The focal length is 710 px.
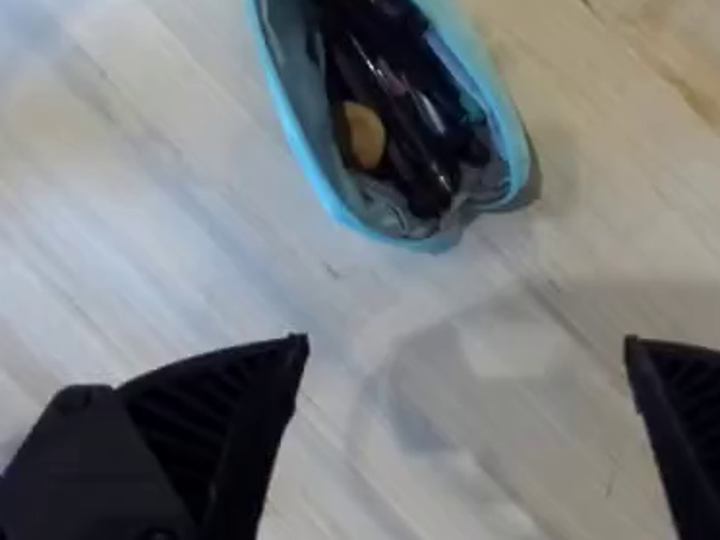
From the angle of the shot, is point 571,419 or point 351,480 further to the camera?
point 351,480

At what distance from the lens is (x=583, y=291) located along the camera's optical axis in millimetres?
389

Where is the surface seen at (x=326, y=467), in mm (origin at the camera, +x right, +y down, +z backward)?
(-19, 117, -423)

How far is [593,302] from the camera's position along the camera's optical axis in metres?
0.388

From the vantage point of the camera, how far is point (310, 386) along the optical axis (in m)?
0.424

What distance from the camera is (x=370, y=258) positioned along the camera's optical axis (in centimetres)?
41.6

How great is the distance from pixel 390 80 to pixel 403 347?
0.149m

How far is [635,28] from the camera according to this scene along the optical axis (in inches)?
15.00

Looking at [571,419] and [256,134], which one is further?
[256,134]

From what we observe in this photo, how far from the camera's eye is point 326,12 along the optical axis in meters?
0.373

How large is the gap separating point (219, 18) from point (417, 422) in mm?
263

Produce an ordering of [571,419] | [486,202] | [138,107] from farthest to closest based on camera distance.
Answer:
[138,107] → [571,419] → [486,202]

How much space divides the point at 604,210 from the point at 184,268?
0.814 ft

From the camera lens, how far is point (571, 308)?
0.391 metres

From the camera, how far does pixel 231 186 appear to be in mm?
433

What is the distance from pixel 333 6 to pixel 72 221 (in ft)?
0.685

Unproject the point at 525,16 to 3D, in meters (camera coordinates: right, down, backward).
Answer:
(0.093, -0.143, -0.394)

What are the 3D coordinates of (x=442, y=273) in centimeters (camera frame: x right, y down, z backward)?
(4.8, 0.2, -40.7)

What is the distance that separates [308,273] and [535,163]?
0.479 feet

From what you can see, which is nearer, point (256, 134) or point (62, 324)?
point (256, 134)

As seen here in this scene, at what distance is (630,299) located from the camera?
1.260ft

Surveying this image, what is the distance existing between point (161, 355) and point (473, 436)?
19.2 centimetres

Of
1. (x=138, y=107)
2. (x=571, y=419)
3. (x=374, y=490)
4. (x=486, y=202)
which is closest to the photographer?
(x=486, y=202)
